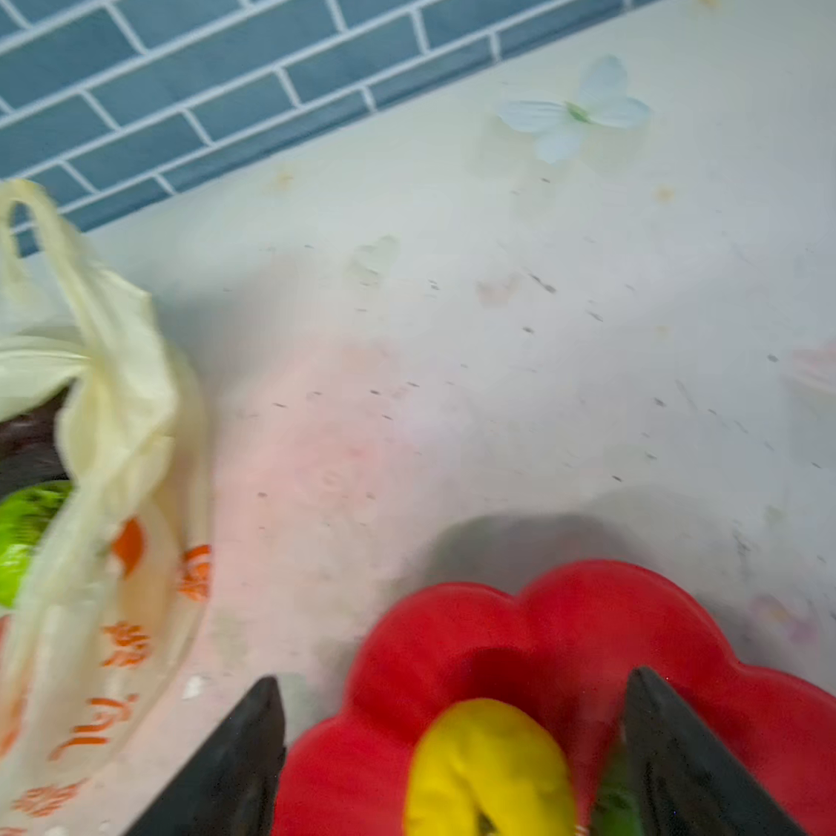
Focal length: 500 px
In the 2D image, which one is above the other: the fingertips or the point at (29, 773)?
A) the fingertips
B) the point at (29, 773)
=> A)
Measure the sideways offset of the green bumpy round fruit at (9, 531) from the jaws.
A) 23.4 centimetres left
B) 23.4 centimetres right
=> A)
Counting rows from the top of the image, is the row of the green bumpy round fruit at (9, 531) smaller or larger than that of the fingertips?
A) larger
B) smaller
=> B)
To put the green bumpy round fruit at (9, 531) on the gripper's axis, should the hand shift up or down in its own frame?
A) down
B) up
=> A)
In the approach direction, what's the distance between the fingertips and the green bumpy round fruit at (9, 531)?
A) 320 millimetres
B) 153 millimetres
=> B)
